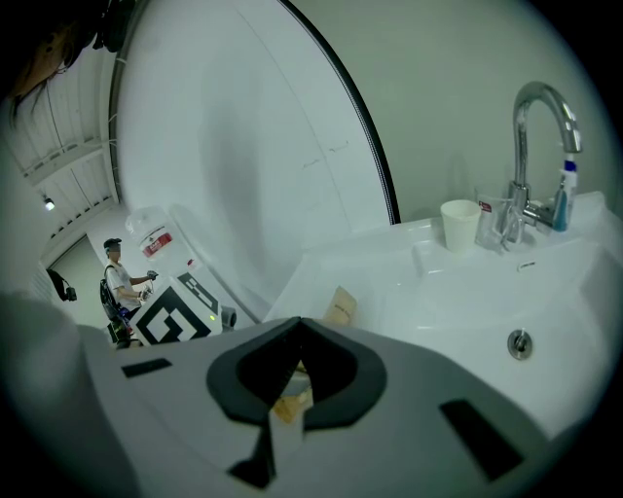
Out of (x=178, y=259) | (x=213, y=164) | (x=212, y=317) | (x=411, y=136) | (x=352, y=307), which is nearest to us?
(x=212, y=317)

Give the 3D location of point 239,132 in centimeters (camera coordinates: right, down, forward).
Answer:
(-18.5, -30.0, 30.3)

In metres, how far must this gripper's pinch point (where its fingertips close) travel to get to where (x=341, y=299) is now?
0.137

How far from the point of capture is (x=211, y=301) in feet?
0.419

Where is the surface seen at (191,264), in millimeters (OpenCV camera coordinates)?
(-745, 102, 764)

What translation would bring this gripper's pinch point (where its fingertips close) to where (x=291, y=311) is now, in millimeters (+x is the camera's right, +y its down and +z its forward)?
(-31, 71, 162)

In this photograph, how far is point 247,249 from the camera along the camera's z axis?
0.551 meters

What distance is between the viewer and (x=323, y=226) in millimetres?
374

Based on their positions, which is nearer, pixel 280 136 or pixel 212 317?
pixel 212 317

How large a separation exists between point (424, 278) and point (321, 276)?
21.5cm

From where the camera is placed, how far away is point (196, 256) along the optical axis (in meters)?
0.800

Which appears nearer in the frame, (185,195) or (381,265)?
(381,265)

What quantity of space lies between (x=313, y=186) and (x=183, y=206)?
70.2 centimetres

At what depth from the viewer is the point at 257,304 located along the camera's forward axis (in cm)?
80.7

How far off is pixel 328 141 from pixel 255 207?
278 mm

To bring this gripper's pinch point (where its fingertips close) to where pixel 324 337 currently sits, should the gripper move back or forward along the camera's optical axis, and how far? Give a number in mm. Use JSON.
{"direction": "back", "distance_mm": 32}

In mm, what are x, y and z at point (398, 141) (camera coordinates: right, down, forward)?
(229, -279, 301)

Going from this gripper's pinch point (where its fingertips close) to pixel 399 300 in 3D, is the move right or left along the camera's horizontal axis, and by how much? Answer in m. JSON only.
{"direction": "right", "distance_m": 0.152}

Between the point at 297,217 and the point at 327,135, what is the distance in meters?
0.210

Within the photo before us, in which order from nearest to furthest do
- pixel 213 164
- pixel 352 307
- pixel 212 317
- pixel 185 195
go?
pixel 212 317 → pixel 352 307 → pixel 213 164 → pixel 185 195

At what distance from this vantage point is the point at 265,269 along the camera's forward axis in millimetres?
579

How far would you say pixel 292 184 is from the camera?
0.342 metres

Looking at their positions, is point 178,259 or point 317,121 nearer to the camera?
point 317,121

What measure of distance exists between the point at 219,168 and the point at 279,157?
23.1 centimetres

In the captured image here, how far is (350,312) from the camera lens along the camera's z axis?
226 mm

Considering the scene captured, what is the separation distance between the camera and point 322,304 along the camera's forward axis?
0.279 meters

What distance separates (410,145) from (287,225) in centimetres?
40.3
